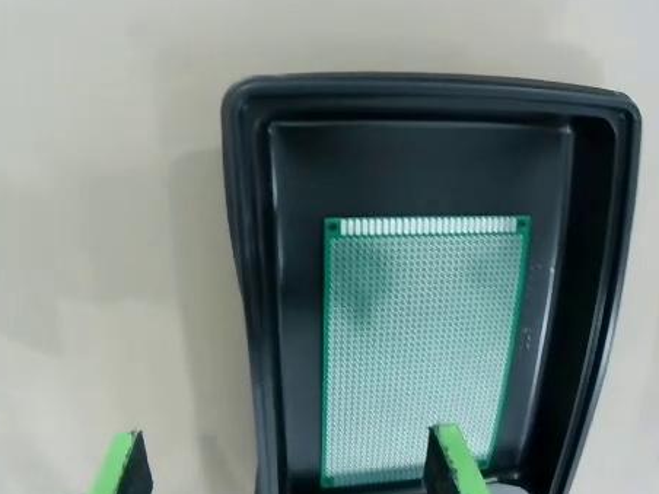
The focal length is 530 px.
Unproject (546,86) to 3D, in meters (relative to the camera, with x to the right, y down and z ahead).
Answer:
(0.069, -0.051, 0.153)

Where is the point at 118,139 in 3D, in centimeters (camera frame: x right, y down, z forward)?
(-6.5, -3.5, 15.4)

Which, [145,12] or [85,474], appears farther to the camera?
[85,474]

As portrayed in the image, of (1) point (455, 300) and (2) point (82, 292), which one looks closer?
(2) point (82, 292)

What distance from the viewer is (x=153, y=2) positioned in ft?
0.481

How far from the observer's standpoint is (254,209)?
15.0 cm

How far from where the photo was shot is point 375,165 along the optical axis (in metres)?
0.174

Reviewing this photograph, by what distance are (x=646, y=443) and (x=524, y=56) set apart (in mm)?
228

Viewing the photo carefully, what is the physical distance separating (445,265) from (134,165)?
0.114 meters

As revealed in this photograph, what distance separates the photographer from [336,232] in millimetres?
178

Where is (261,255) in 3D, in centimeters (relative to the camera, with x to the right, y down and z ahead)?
(-2.0, 0.3, 15.4)

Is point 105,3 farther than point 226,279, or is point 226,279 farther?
point 226,279

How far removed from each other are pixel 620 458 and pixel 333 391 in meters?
0.186

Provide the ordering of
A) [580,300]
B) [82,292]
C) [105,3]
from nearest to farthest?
1. [105,3]
2. [82,292]
3. [580,300]

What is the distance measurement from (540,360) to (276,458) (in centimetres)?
12.0

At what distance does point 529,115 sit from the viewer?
182 mm

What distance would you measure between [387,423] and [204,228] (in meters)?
0.106

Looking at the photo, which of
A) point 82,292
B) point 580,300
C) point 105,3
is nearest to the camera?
point 105,3

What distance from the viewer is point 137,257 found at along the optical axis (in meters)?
0.165

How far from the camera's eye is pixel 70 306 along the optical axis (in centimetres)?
16.3

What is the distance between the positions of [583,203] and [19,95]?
20.4cm

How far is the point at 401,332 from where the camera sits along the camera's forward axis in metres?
0.193

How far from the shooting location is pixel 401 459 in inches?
8.28
